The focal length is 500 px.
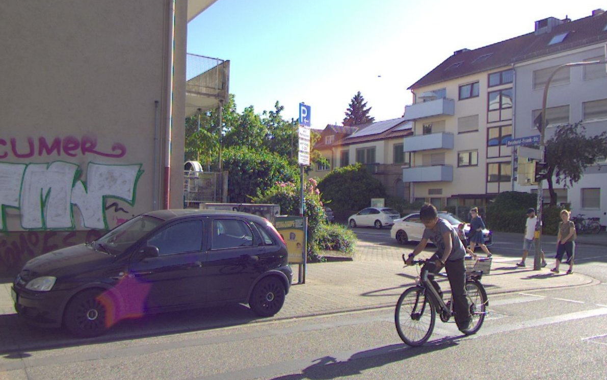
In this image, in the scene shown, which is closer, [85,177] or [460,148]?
[85,177]

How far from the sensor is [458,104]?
4458cm

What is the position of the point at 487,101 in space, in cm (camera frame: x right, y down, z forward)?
(1486, -691, 4308)

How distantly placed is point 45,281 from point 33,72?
5.39 m

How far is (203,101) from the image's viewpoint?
523 inches

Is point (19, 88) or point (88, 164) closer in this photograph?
point (19, 88)

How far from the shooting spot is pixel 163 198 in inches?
416

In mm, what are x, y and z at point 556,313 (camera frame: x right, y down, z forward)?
(3688, 1753, 7817)

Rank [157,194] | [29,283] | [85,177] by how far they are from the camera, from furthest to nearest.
1. [157,194]
2. [85,177]
3. [29,283]

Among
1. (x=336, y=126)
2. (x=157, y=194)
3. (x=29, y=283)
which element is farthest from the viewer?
(x=336, y=126)

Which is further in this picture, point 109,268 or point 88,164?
point 88,164

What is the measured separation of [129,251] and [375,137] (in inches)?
1842

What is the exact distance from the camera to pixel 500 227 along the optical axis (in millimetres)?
32677

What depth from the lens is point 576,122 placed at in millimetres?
36788

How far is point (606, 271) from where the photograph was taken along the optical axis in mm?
13453

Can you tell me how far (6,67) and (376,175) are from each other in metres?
44.1

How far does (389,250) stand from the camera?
16.8 metres

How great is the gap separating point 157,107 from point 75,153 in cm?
198

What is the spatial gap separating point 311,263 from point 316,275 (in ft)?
5.38

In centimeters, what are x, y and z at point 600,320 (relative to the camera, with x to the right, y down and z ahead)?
(409, 175, 743)

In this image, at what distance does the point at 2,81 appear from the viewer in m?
8.76

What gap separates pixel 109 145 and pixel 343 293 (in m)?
5.47

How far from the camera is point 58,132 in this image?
30.7 feet
